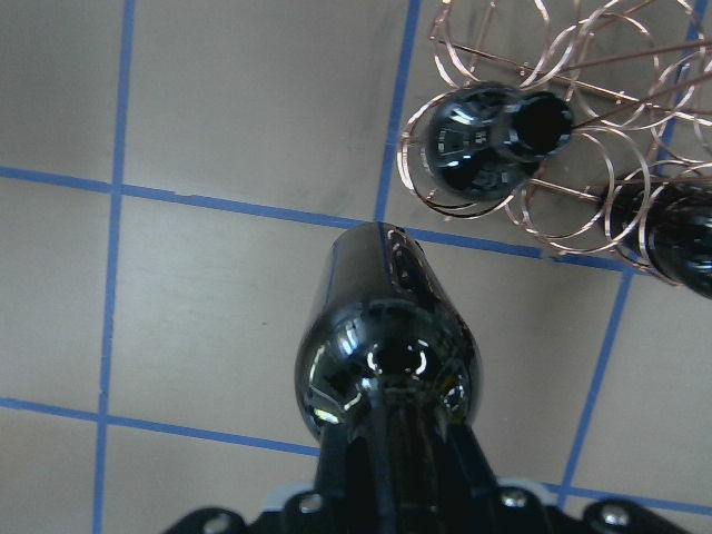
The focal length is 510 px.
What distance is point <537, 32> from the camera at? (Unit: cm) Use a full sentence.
Point <537, 32> appears at a camera distance of 43.5 cm.
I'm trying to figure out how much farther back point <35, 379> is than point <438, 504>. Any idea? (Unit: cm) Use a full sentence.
The difference in camera distance, point <35, 379> minus point <438, 504>, is 40.9 cm.
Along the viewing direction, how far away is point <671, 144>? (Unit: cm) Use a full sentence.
Relative to the camera, point <671, 144> sits at a depth of 45.1 cm.
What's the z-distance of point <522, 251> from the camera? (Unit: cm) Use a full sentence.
The estimated depth of point <522, 251> from the camera is 47.7 cm.
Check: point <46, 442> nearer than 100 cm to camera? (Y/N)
Y
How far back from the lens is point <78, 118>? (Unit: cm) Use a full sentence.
Measured from the camera, point <78, 118> is 46.5 cm away.
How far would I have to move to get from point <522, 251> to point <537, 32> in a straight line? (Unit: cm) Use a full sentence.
Going straight from point <522, 251> to point <537, 32> covers 19.0 cm.
